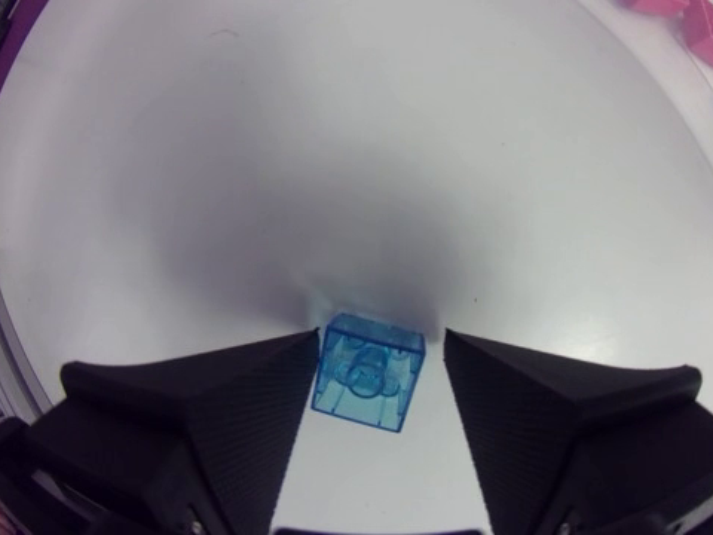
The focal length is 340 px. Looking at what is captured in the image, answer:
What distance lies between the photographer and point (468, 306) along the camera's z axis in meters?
0.12

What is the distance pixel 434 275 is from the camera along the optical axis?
0.12m

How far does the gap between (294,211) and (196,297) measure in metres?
0.06

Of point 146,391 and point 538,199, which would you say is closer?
point 146,391

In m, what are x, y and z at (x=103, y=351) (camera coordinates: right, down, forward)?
(-0.150, 0.051, 0.154)

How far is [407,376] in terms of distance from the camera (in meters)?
0.10

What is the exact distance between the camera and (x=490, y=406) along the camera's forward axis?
3.13 inches

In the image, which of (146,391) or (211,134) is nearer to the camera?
(146,391)

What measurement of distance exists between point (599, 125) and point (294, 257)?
131 mm

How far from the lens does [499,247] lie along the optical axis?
112 mm

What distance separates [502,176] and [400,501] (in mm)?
149

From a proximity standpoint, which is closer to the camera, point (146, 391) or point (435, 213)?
point (146, 391)

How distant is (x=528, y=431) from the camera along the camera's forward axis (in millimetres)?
60

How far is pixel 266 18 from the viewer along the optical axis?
11.7cm

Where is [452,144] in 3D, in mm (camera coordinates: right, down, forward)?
(34, -43, 111)

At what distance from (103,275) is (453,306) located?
0.18 m

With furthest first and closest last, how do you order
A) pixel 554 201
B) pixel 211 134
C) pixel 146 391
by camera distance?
pixel 211 134 → pixel 554 201 → pixel 146 391

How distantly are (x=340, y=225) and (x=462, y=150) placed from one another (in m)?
0.05

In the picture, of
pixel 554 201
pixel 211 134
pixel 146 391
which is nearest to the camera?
pixel 146 391

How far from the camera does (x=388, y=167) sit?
11.6 cm

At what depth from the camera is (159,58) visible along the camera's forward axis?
12.8 centimetres

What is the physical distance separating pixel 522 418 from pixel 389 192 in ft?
0.28

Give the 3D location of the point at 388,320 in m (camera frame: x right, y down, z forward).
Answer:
(0.011, 0.019, 0.122)
